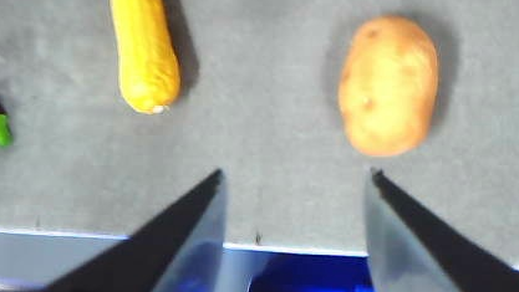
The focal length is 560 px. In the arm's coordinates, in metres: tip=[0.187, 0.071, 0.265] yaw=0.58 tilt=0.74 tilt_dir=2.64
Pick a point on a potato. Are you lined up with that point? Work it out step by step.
Potato: pixel (390, 72)
Where the gripper would land if it went straight down: (455, 212)
Gap right in the picture ≈ -0.026 m
Gap up in the picture ≈ 0.081 m
Picture right, in the arm's axes = (cos(yaw), sin(yaw)) = (cos(0.58), sin(0.58)) = (0.836, 0.548)
Picture up, in the arm's axes = (-sin(yaw), cos(yaw)) = (-0.548, 0.836)
Move = gap right * picture right + gap up * picture up = -0.026 * (0.836, 0.548) + 0.081 * (-0.548, 0.836) = (-0.066, 0.053) m
Goal = tip + move = (0.187, 0.071) + (-0.066, 0.053) = (0.121, 0.124) m
Distance to move = sqrt((-0.066)^2 + 0.053^2) = 0.085 m
Lined up (within 0.02 m)? 0.085 >= 0.02, so no
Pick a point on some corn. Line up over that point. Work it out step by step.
Corn: pixel (147, 57)
Where the gripper would land if it went straight down: (455, 212)
Gap right in the picture ≈ -0.223 m
Gap up in the picture ≈ 0.116 m
Picture right, in the arm's axes = (cos(yaw), sin(yaw)) = (cos(0.58), sin(0.58)) = (0.836, 0.548)
Picture up, in the arm's axes = (-sin(yaw), cos(yaw)) = (-0.548, 0.836)
Move = gap right * picture right + gap up * picture up = -0.223 * (0.836, 0.548) + 0.116 * (-0.548, 0.836) = (-0.250, -0.025) m
Goal = tip + move = (0.187, 0.071) + (-0.250, -0.025) = (-0.063, 0.046) m
Distance to move = sqrt((-0.250)^2 + (-0.025)^2) = 0.251 m
Lined up before the move (within 0.02 m)? 0.251 >= 0.02, so no
